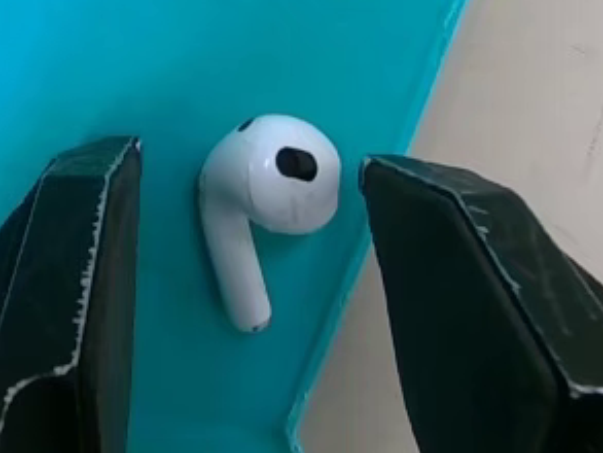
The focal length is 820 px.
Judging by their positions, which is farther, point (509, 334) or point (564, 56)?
point (564, 56)

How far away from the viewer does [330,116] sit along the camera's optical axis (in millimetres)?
112

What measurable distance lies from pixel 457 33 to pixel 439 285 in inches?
1.77

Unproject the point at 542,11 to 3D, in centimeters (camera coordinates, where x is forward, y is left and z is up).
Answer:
(11.8, -3.4, 3.1)

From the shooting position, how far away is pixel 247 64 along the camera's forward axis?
10.7cm

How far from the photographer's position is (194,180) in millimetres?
110

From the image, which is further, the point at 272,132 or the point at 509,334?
the point at 272,132

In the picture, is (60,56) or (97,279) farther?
(60,56)

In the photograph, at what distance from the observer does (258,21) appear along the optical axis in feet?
0.344

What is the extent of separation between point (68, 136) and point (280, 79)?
2.9 cm

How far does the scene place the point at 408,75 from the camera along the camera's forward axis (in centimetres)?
11.4

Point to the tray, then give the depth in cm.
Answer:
(44, 5), 9.7 cm

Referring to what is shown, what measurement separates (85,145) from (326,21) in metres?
0.036

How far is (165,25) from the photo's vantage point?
0.335 feet

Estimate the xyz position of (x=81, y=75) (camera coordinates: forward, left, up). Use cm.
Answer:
(10.2, 2.8, 2.0)

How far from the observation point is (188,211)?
112mm

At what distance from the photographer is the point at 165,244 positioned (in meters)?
0.112

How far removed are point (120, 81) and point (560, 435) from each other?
66 millimetres
